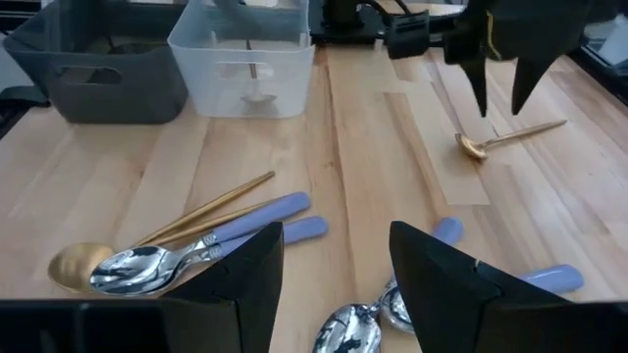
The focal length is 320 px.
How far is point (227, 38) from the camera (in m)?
0.453
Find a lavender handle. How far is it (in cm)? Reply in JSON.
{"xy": [292, 204], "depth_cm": 26.9}
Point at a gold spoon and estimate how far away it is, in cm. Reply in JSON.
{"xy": [474, 148], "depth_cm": 32.1}
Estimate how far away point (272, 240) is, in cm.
8.6
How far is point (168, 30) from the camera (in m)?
0.435
